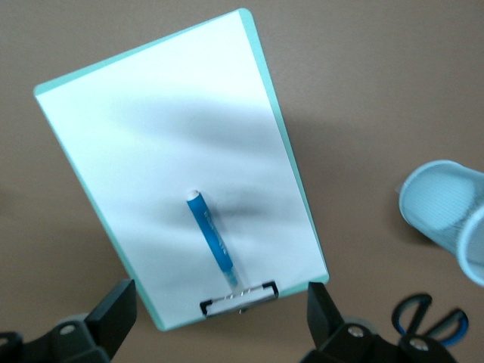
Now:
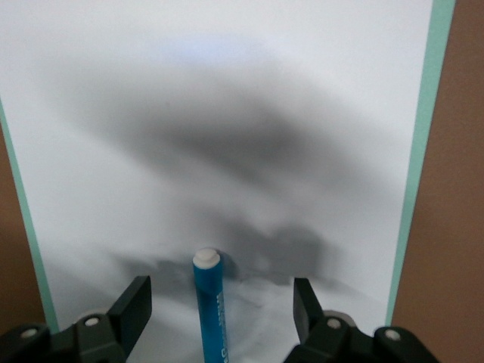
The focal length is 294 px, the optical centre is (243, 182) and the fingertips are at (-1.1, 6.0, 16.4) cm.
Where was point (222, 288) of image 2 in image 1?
[207, 209]
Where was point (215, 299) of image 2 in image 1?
[204, 215]
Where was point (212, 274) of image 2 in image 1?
[197, 202]
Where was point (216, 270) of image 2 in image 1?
[198, 200]
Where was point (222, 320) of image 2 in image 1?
[213, 225]
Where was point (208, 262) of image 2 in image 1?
[193, 197]
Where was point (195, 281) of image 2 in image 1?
[190, 209]
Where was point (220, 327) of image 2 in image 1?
[213, 230]
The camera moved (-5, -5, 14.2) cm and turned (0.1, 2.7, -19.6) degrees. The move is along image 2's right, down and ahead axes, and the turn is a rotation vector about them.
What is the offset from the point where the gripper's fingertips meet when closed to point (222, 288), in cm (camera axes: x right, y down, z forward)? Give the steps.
Same point in image 1: (207, 209)
Lens distortion: small
Without the rotation = (207, 209) rotated by (-0.1, -2.7, 19.6) degrees = (186, 194)
Shift in y = 194 - 288 = -94 px
Pixels from centre = 194 - 182 = 12 px
Depth = (focal length × move down - pixels from centre × move ahead) / shift = (294 × (-5) - 12 × 14.2) / (-94) = (-1470 - 170.4) / (-94) = -1640.4 / (-94) = 17.5 cm
Right of the camera = (x - centre x) × depth / focal length = (222 - 243) × 17.5 / 294 = -1.2 cm
Down from the camera = (y - centre y) × depth / focal length = (288 - 182) × 17.5 / 294 = 6.3 cm
Offset = (right, down, depth) - fingertips = (-1.2, 6.3, 17.5) - (-1.1, 6.0, 16.4) = (-0.1, 0.3, 1.1) cm
Between the fingers? maybe
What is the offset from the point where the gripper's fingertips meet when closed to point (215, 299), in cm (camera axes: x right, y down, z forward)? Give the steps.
Same point in image 1: (204, 215)
Lens distortion: small
Without the rotation = (204, 215) rotated by (-0.1, -2.7, 19.6) degrees = (181, 198)
Shift in y = 198 - 299 = -101 px
Pixels from centre = 198 - 182 = 16 px
Depth = (focal length × move down - pixels from centre × move ahead) / shift = (294 × (-5) - 16 × 14.2) / (-101) = (-1470 - 227.2) / (-101) = -1697.2 / (-101) = 16.8 cm
Right of the camera = (x - centre x) × depth / focal length = (215 - 243) × 16.8 / 294 = -1.6 cm
Down from the camera = (y - centre y) × depth / focal length = (299 - 182) × 16.8 / 294 = 6.7 cm
Offset = (right, down, depth) - fingertips = (-1.6, 6.7, 16.8) - (-1.1, 6.0, 16.4) = (-0.5, 0.7, 0.4) cm
Between the fingers? yes
